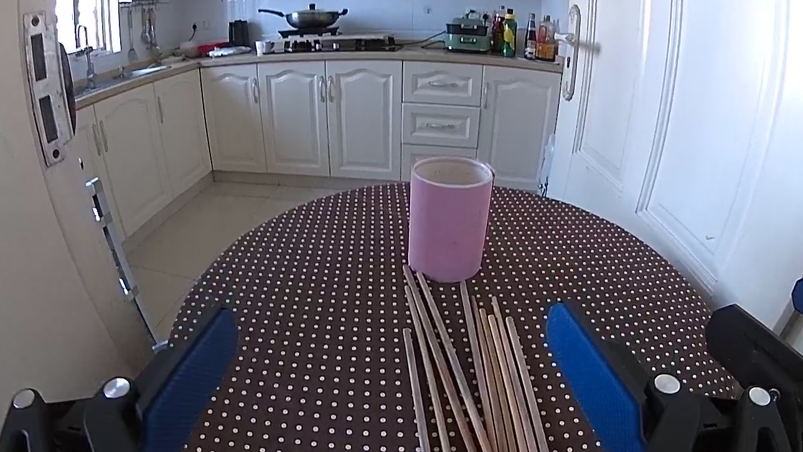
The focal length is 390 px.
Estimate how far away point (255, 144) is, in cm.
205.6
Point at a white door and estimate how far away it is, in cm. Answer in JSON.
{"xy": [702, 93], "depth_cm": 39.9}
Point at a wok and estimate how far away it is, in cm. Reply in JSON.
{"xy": [310, 19], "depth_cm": 191.0}
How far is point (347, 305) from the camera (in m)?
0.338
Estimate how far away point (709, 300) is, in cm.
36.7
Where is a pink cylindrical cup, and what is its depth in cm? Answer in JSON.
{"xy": [451, 218], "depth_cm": 34.0}
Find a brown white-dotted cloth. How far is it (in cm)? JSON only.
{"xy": [303, 311], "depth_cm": 32.9}
